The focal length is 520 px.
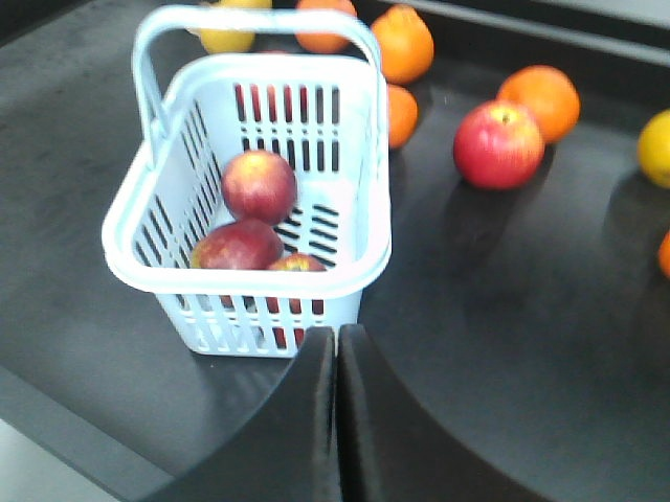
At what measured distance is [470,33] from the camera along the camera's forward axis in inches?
29.68

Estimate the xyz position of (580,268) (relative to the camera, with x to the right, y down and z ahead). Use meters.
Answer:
(0.247, 0.031, 0.524)

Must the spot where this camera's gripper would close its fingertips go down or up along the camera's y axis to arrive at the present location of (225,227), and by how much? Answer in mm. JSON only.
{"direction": "up", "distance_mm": 39}

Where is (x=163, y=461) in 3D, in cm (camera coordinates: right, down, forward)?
(-13.0, 17.3, 40.3)

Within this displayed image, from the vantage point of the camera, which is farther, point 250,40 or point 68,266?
point 250,40

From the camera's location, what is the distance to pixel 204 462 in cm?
6.7

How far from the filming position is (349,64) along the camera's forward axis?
0.495 meters

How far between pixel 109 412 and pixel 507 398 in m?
0.327

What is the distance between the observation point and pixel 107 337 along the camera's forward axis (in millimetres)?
477

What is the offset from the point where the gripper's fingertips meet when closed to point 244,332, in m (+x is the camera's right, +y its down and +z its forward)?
(-0.071, 0.046, 0.296)

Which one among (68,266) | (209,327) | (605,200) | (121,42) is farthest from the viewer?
(121,42)

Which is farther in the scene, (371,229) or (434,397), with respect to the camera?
(434,397)

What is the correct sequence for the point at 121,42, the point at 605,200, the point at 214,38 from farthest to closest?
the point at 121,42 → the point at 214,38 → the point at 605,200

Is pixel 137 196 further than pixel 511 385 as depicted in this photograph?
No

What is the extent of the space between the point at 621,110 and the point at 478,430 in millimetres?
516

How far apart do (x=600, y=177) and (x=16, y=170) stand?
0.695 meters

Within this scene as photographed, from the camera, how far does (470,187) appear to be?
605mm

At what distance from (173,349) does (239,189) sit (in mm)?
163

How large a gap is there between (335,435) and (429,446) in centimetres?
4.6

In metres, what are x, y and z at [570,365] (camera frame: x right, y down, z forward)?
(0.204, 0.111, 0.452)

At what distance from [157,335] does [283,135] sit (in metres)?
0.240

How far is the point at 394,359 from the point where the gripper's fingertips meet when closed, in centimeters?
35.1

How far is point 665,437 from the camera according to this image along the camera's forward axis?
1.340 feet

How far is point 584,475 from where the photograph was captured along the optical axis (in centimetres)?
39.1

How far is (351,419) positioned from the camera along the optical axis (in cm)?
8.7

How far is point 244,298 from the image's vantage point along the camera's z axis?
1.313 feet

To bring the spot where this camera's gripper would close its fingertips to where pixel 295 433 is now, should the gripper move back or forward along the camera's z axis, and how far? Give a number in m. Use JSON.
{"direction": "back", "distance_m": 0.046}
